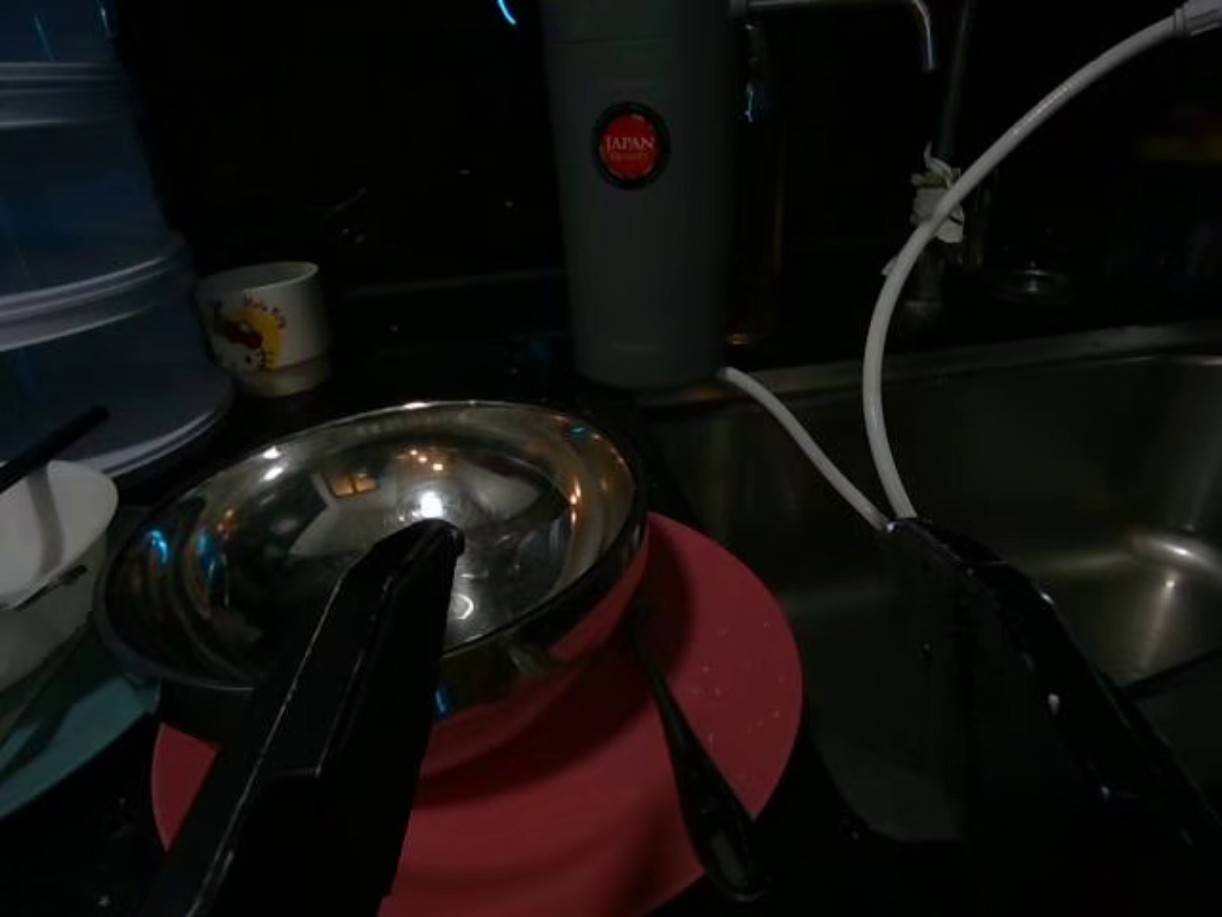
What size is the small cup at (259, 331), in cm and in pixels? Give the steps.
Physical size ~ 7.8 cm
Opposite edges: (211, 341), (327, 319)
Apparent size = sqrt((327 - 211)**2 + (341 - 319)**2) = 118 px
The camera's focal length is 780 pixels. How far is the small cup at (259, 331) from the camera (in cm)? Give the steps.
Depth = focal length * physical size / apparent size = 780 * 7.8 / 118 = 51.6 cm
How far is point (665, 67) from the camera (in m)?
0.43
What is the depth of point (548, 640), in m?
0.21
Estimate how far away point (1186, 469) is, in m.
0.63
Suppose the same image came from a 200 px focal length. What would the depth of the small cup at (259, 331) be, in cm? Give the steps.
Depth = focal length * physical size / apparent size = 200 * 7.8 / 118 = 13.2 cm
